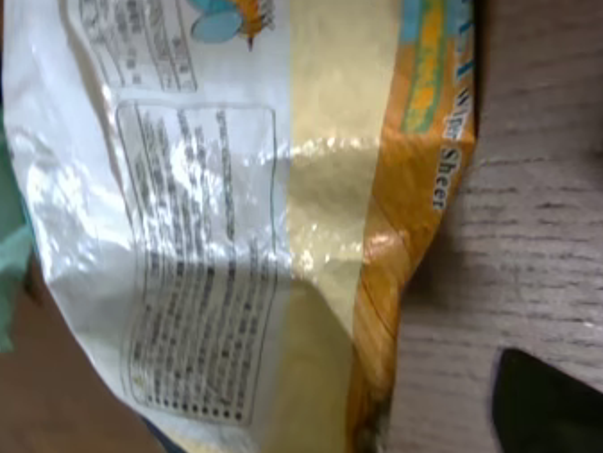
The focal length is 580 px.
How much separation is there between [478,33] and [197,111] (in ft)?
0.189

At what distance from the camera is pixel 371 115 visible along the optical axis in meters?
0.116

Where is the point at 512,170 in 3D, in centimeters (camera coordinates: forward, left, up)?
(12.7, -4.2, 1.2)

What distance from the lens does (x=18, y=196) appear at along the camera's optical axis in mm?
212

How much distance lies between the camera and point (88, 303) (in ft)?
0.490

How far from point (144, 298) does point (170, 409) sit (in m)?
0.028

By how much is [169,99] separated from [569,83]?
0.077 meters

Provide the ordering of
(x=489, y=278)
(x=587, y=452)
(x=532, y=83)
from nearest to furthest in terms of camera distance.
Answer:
1. (x=587, y=452)
2. (x=532, y=83)
3. (x=489, y=278)

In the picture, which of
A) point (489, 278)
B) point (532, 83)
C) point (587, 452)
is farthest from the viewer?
point (489, 278)

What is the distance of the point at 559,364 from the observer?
0.467ft

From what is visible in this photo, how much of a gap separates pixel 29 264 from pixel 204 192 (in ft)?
0.550

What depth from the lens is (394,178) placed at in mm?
121

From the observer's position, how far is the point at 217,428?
0.132m

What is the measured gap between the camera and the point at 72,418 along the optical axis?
1.024 feet

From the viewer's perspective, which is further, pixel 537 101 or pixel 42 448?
pixel 42 448

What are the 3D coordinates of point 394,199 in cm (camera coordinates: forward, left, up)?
(12.3, -1.8, 0.6)

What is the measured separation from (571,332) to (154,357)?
93mm

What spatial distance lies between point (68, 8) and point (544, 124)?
0.333ft

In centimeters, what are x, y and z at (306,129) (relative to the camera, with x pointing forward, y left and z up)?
(11.9, -0.1, 2.0)

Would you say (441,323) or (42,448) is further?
(42,448)

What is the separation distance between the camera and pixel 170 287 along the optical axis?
0.462 ft

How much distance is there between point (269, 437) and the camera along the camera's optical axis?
13.0 centimetres
